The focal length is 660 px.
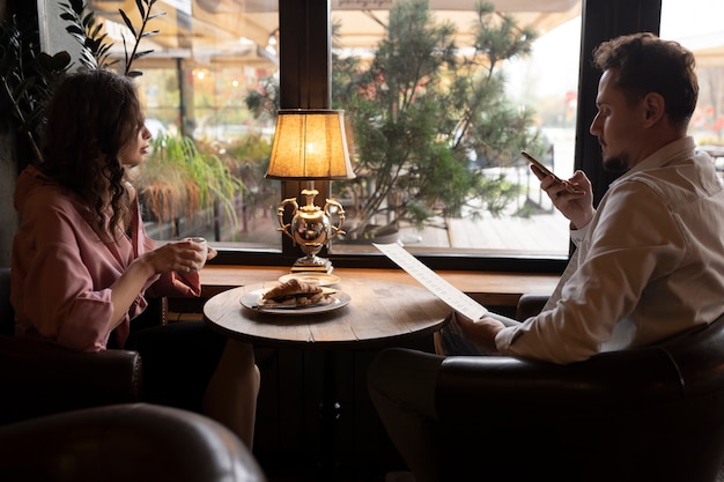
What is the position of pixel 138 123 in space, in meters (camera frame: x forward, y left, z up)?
(1.82, 0.62, 0.33)

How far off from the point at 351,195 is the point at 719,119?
1519 millimetres

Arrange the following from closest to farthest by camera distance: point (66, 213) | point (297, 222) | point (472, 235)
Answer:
point (66, 213), point (297, 222), point (472, 235)

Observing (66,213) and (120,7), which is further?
(120,7)

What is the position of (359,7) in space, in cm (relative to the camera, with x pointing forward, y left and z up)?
(270, 1, 96)

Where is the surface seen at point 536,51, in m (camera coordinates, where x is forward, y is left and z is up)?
(2.65, -0.70, 0.76)

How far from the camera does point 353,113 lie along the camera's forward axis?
9.01 ft

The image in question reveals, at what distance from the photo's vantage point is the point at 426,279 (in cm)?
195

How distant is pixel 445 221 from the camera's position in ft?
9.20

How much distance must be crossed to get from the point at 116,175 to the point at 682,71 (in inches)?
57.6

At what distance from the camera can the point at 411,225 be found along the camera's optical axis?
2.82 m

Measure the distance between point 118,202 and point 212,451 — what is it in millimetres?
1193

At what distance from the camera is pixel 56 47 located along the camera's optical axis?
9.32 ft

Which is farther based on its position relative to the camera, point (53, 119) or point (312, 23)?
point (312, 23)

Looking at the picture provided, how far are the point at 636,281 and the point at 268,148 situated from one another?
1.84 m

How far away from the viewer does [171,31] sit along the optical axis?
282 centimetres

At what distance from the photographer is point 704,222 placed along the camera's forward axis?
4.69ft

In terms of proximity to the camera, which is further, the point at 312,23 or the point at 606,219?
the point at 312,23

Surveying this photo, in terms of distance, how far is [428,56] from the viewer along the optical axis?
269cm

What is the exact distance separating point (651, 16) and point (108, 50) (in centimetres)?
218

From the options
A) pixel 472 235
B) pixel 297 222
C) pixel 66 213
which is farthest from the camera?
pixel 472 235

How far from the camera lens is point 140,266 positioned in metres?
1.74

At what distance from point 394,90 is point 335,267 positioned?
2.57 ft
